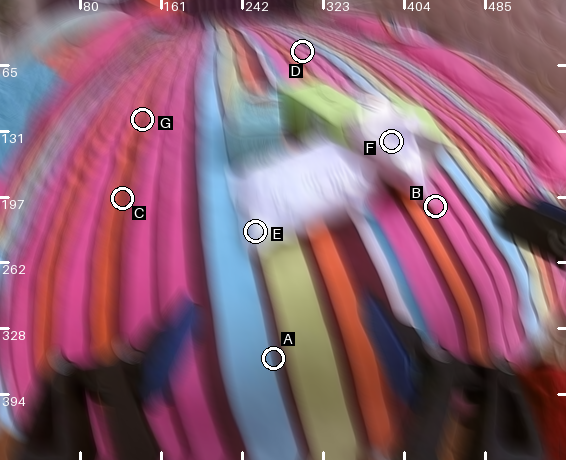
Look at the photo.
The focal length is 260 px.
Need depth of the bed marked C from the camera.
8.2 inches
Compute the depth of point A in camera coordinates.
5.5 inches
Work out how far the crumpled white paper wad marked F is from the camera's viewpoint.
6.0 inches
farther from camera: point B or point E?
point B
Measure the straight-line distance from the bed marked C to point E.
5.8 inches
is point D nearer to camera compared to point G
no
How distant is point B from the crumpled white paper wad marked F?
4.3 inches
